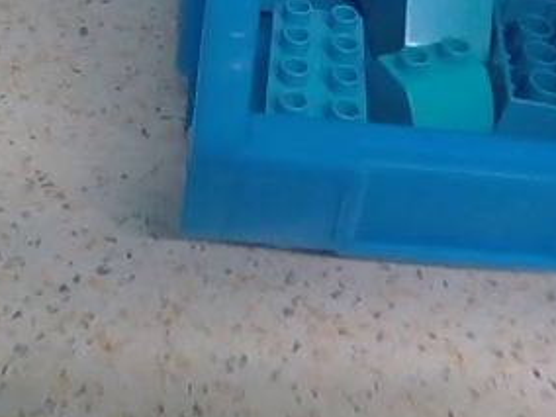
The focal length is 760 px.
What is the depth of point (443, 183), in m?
0.180
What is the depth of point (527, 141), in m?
0.184
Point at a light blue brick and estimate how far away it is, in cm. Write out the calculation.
Location: (318, 77)
Opposite edges: (271, 55), (363, 62)
Size in pixels = √((363 − 271)² + (62 − 55)²) = 92 px
Actual size ≈ 3.0 cm
Depth = focal length × actual size ÷ size in pixels = 760 × 3.0 ÷ 92 = 24.8 cm
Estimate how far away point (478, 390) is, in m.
0.204
